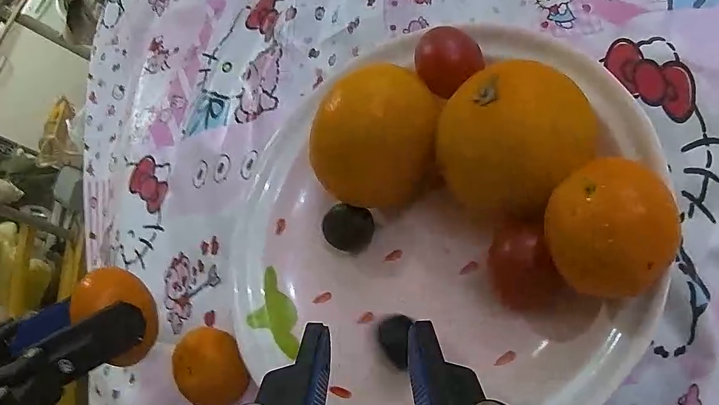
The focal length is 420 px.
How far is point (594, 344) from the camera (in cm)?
11.8
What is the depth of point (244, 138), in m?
0.251
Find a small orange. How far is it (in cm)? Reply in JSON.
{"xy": [208, 365], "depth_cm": 19.1}
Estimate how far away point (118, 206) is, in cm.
28.8
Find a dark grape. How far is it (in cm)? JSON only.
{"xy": [393, 338], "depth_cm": 16.6}
